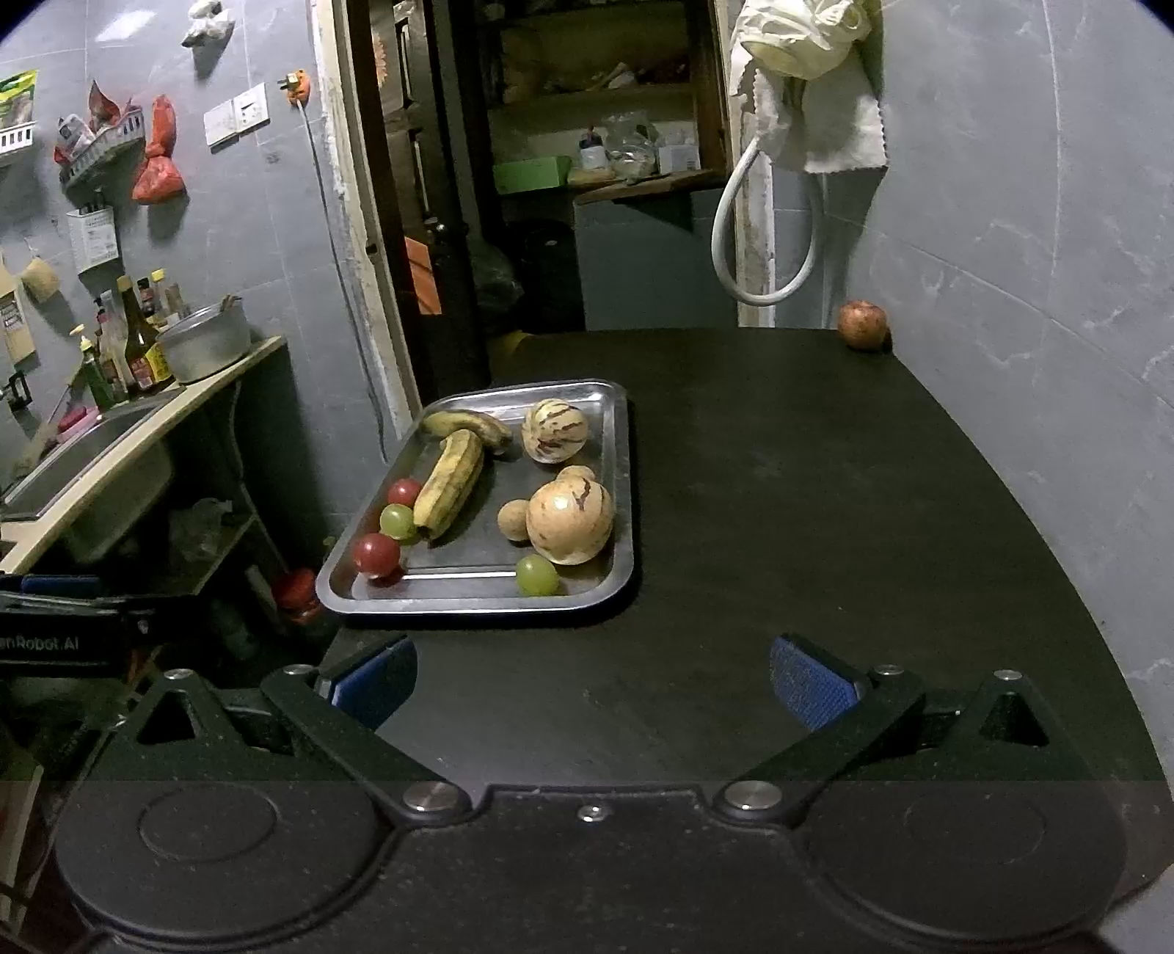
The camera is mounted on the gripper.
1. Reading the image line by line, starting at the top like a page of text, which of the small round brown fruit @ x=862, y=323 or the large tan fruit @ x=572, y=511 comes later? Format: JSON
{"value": "the large tan fruit"}
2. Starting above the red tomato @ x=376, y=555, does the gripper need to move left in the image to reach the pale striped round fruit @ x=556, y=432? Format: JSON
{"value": "no"}
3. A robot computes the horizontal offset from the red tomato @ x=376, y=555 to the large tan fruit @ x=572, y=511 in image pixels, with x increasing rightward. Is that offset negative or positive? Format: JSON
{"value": "positive"}
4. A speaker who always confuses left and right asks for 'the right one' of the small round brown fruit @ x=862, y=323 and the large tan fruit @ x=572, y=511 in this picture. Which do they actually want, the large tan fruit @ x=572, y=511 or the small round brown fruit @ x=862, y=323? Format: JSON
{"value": "the large tan fruit"}
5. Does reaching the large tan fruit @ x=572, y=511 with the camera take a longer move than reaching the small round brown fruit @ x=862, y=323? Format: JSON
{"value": "no"}
